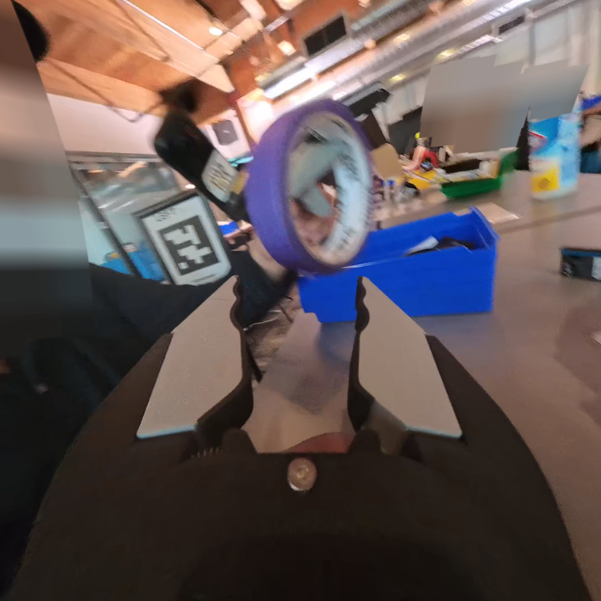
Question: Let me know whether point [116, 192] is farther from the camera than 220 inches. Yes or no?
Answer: no

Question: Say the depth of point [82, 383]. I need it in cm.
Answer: 34.3 centimetres

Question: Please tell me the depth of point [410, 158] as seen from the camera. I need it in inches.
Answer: 184.7 inches

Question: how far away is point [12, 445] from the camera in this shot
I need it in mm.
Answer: 279 millimetres

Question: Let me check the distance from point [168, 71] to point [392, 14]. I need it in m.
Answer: 3.361 metres

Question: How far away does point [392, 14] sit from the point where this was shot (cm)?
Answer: 330.0 centimetres

